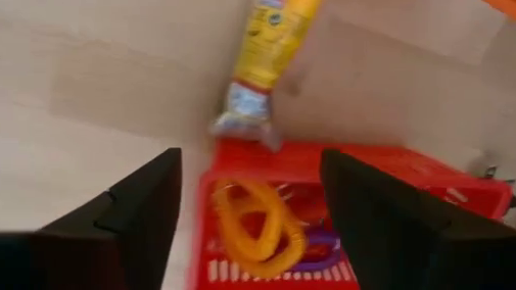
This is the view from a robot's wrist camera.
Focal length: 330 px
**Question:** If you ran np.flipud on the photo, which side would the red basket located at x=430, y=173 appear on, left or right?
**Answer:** right

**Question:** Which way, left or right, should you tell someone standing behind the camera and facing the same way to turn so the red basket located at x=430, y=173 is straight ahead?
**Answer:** right

